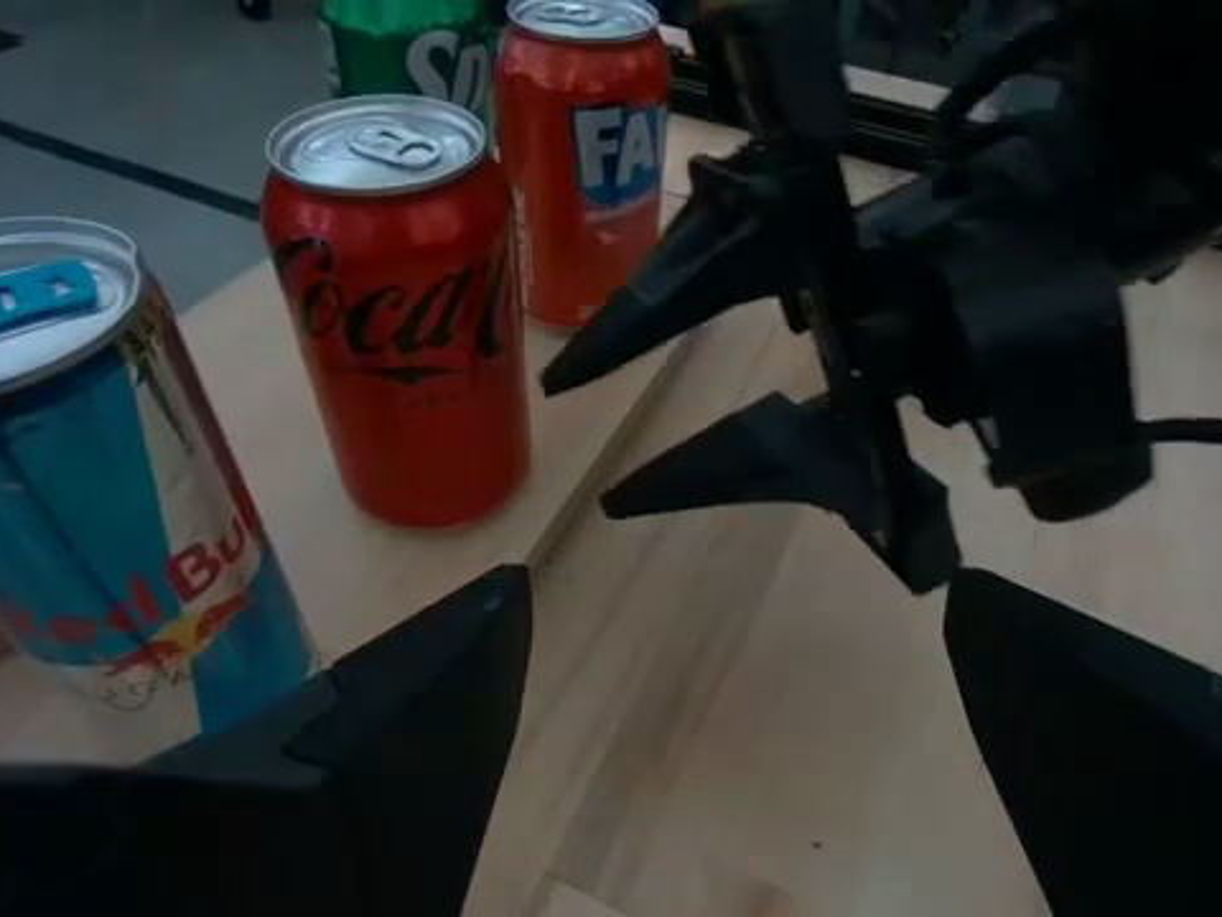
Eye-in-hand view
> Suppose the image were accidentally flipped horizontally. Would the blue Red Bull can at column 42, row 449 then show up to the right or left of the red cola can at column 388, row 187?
right
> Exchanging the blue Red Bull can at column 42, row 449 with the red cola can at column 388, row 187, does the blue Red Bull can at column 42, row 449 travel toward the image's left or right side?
right
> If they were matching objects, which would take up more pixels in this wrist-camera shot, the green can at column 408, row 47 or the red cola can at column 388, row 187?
the red cola can
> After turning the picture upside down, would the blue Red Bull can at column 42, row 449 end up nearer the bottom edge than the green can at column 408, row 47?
no
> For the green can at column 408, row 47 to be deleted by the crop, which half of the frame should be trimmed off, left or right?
left
